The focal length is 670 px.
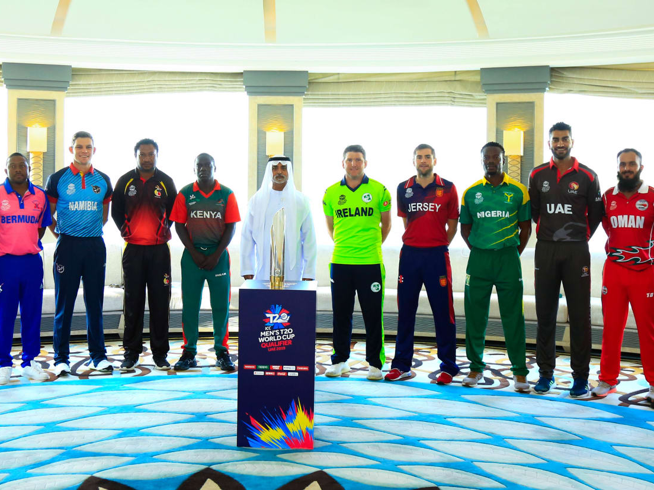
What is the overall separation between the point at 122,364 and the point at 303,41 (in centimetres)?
367

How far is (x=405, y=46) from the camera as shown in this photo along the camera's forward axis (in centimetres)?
689

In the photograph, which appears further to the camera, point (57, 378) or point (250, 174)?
point (250, 174)

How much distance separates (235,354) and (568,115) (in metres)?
4.59

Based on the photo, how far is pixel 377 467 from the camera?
119 inches

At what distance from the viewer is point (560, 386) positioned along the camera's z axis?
4840 mm

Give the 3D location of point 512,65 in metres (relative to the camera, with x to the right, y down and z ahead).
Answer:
(1.92, -1.87, 7.17)

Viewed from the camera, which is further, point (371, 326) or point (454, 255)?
point (454, 255)

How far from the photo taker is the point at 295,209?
15.4 ft

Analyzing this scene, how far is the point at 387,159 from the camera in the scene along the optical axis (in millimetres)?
7898

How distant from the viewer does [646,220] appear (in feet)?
14.3

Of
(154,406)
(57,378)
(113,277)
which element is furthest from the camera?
(113,277)

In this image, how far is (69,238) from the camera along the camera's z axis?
4.73 meters

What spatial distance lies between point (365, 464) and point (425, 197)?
2.28 metres

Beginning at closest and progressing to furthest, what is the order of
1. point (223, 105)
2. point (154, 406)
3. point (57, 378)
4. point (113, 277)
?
point (154, 406)
point (57, 378)
point (113, 277)
point (223, 105)

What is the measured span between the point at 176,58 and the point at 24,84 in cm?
167

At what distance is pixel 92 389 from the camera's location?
4.35 metres

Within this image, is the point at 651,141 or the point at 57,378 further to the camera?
the point at 651,141

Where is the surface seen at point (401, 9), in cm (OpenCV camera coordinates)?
(65, -209, 601)

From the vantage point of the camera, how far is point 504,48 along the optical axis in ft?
22.5

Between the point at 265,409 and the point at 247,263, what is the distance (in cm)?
168

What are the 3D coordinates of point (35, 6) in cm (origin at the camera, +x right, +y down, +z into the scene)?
(-258, -212, 580)

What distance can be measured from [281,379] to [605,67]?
5746 millimetres
